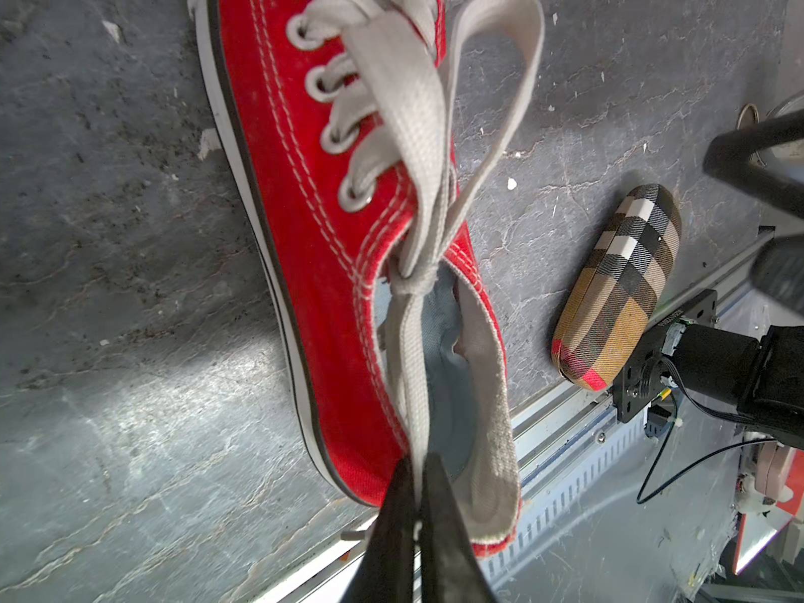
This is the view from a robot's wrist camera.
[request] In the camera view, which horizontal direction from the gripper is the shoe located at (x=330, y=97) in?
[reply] left
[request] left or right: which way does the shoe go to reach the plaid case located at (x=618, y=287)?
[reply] right
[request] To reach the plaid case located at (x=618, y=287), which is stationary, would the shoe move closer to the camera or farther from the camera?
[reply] farther
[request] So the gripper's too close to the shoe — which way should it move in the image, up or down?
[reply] down
